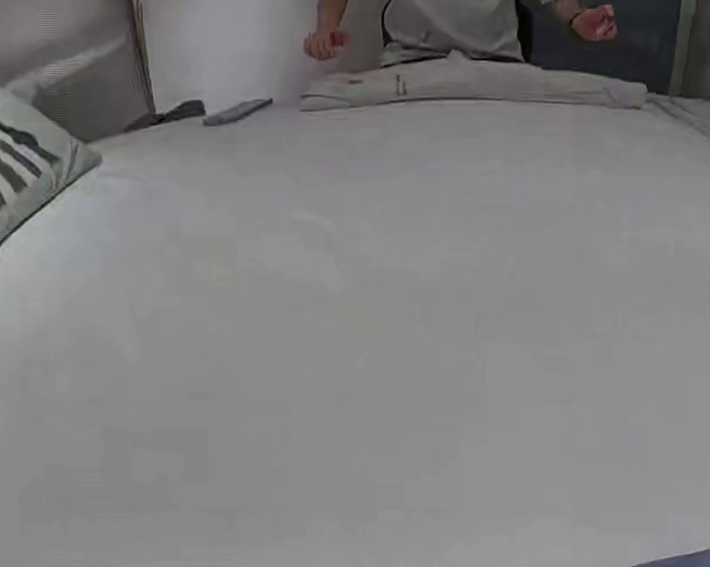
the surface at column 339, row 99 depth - 90.4 centimetres
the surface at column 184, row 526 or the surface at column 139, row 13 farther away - The surface at column 139, row 13
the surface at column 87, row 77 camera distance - 178.4 centimetres
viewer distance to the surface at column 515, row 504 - 20.8 centimetres
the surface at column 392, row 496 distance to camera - 22.1 centimetres
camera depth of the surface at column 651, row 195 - 49.7 centimetres
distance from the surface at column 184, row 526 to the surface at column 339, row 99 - 82.9 centimetres
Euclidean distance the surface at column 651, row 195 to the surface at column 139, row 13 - 241.6 centimetres
